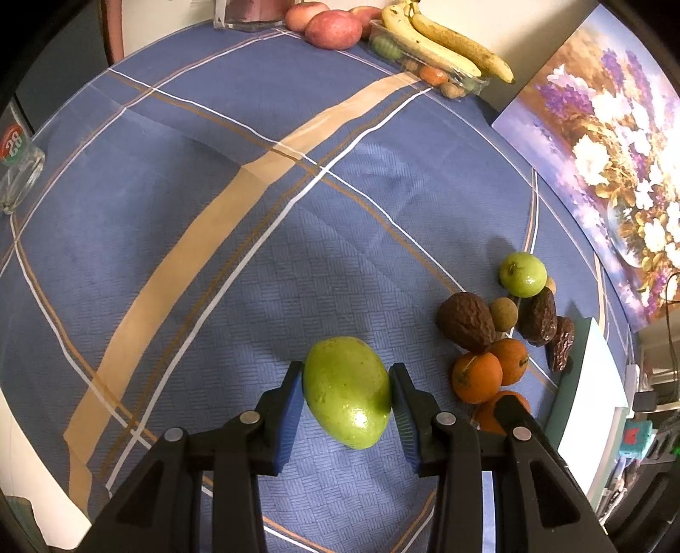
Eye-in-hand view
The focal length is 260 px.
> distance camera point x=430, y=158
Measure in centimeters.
21.0cm
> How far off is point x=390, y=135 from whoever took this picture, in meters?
0.204m
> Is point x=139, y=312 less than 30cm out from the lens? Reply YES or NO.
YES
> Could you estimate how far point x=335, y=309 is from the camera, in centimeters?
15.3cm
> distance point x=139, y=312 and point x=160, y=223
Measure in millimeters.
59mm
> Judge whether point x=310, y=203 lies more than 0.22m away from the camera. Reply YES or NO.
NO
